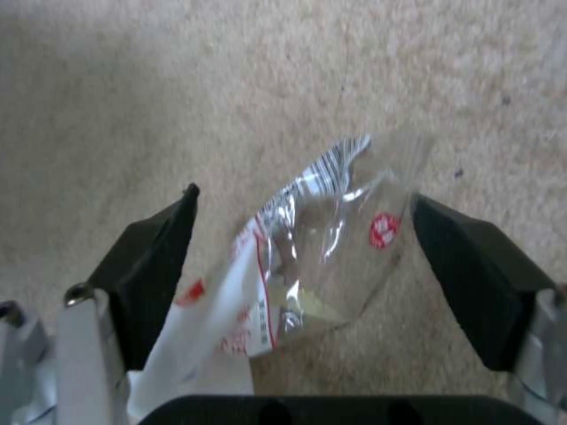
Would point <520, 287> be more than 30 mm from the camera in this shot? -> Yes
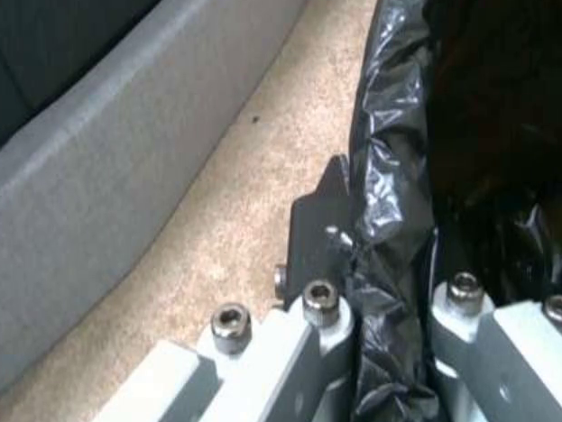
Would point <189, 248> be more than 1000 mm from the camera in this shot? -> No
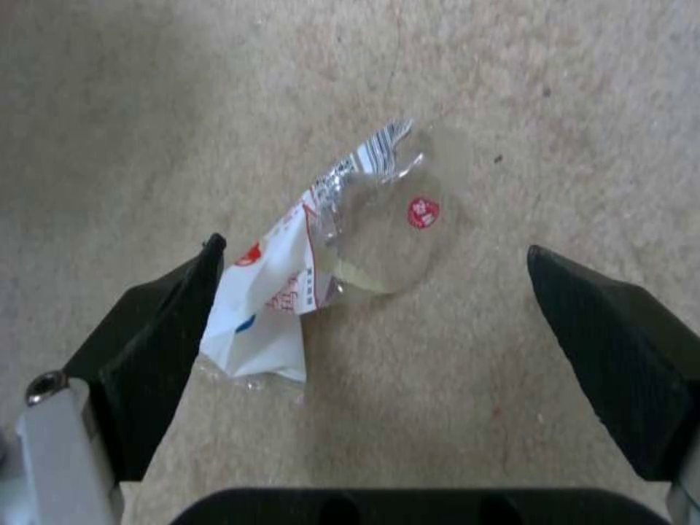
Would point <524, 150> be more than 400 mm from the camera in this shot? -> No
